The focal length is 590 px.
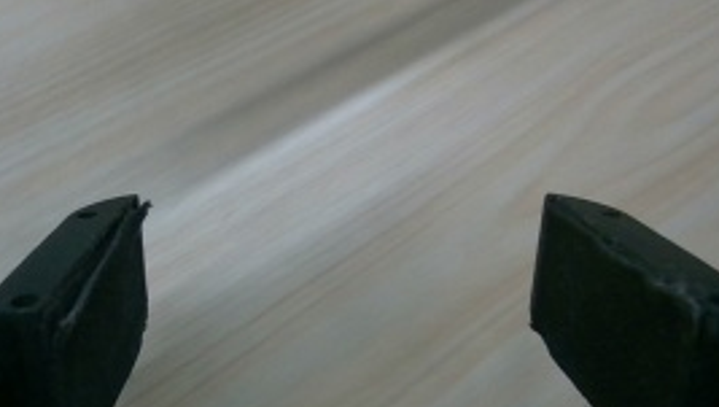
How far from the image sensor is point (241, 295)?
125mm

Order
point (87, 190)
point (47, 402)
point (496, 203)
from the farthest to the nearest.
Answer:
point (496, 203) > point (87, 190) > point (47, 402)

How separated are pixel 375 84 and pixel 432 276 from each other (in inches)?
2.01

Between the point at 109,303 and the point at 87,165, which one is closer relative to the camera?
the point at 109,303

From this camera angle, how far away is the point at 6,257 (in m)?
0.114

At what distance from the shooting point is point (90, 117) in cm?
12.9

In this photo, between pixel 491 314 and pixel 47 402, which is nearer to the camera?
pixel 47 402

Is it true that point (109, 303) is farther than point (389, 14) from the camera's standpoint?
No

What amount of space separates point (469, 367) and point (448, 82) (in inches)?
2.88

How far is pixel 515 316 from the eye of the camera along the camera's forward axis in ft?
0.459

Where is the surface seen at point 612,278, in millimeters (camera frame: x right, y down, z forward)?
(33, 10, 82)

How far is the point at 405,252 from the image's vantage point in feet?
0.454

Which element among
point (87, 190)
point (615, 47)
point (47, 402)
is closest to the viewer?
point (47, 402)

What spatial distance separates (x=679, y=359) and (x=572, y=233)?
0.024m

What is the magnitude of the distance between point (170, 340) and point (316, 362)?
31mm

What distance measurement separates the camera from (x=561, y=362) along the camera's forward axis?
0.095 m

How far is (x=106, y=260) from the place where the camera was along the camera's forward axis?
76mm

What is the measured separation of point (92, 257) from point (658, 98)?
0.527 feet

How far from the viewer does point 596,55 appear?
0.574 feet

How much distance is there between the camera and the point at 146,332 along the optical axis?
4.60 inches

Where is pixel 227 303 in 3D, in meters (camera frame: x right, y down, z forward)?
(-0.028, 0.021, 0.123)

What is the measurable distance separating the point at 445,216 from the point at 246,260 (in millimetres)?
49

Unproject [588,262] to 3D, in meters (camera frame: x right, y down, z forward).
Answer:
(0.032, 0.008, 0.087)
